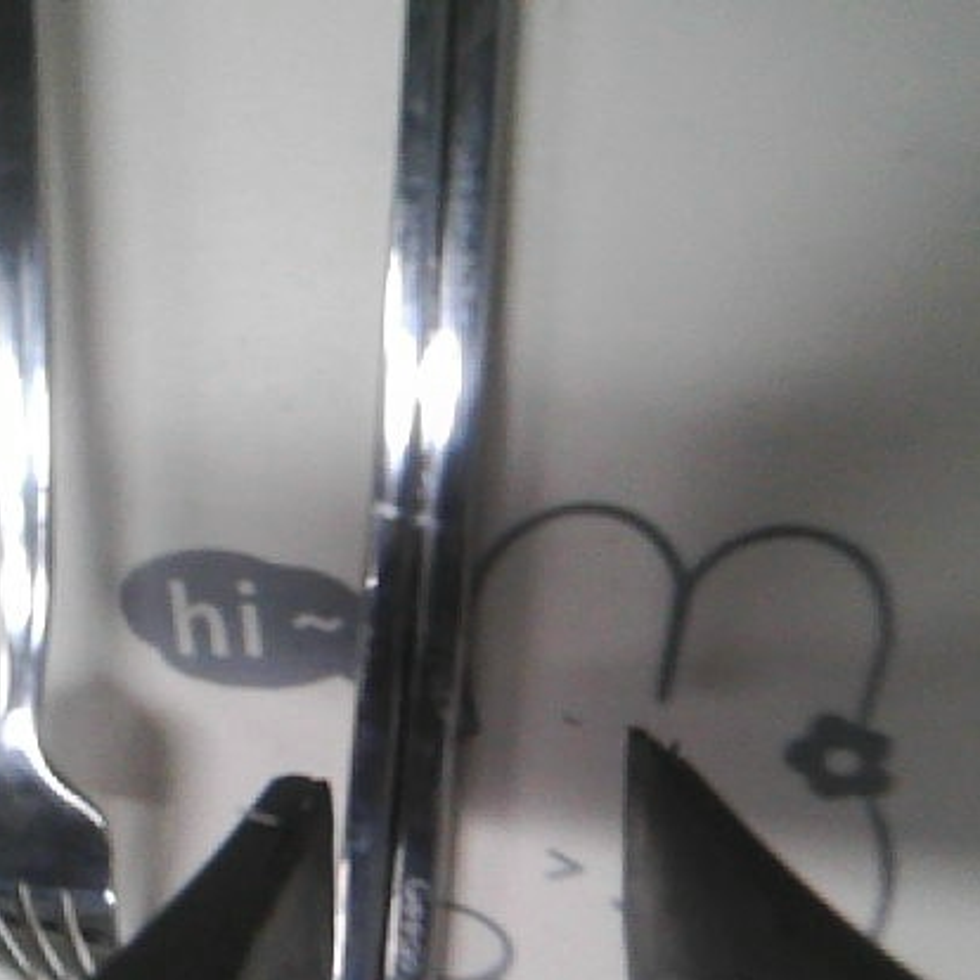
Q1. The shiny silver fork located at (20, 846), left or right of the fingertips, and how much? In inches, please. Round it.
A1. Left: 2 in.

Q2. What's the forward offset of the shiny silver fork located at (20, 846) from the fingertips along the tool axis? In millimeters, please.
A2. About 21 mm.

